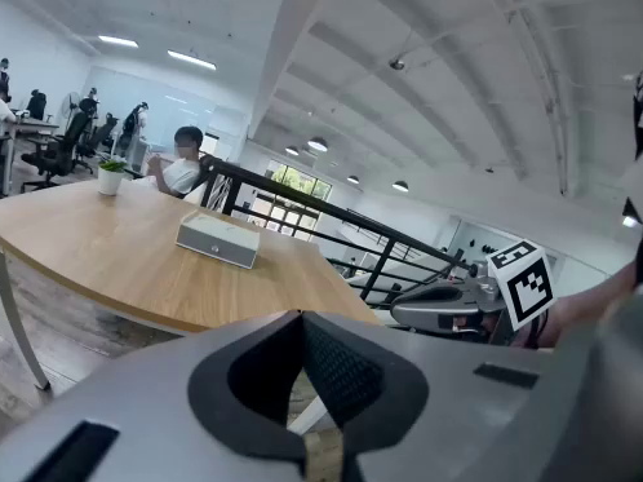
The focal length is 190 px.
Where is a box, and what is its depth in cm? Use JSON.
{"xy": [217, 238], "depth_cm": 55.8}
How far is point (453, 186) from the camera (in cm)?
543.4
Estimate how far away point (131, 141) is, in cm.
338.4
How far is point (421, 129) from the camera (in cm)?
432.8
